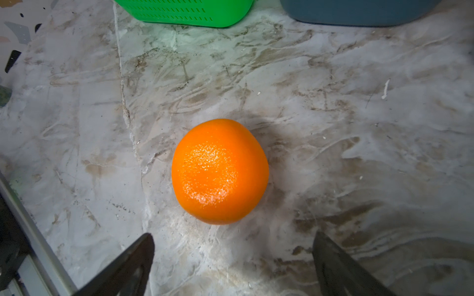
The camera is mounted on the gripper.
Query: For my lab report, what is the width of the fruit at (219, 168)? Roughly is fine.
Result: About 7 cm.
Query: Next: the fruit at (219, 168) or the dark blue bin at (346, 12), which is closer to the camera?
Result: The fruit.
Query: For the log: distance between the fruit at (219, 168) and the dark blue bin at (346, 12)? Roughly is fine.
Result: About 18 cm.
Query: I'd like the distance from the camera to the green basket at (218, 13). Roughly is fine.
Result: About 19 cm.
